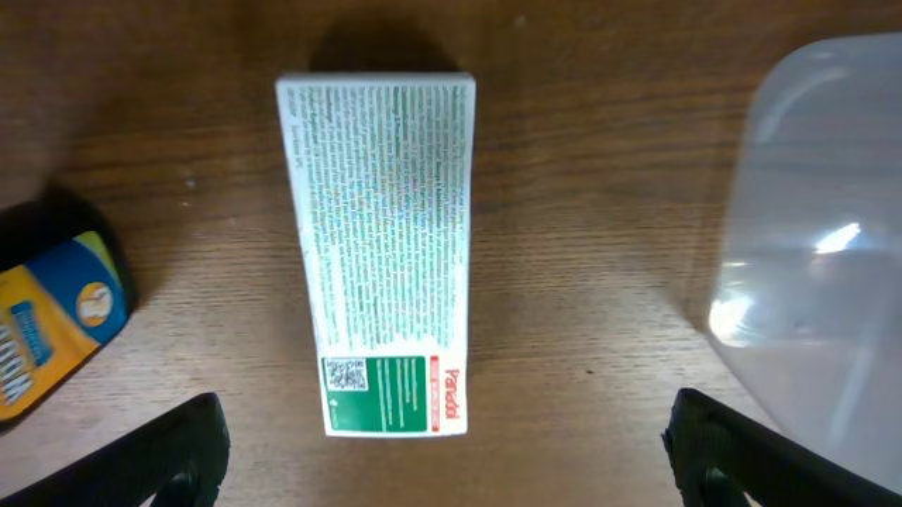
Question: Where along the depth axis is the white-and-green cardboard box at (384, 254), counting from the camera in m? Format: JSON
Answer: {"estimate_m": 0.136}

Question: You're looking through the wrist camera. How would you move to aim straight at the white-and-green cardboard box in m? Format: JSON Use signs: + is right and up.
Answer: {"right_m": -0.019, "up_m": 0.013}

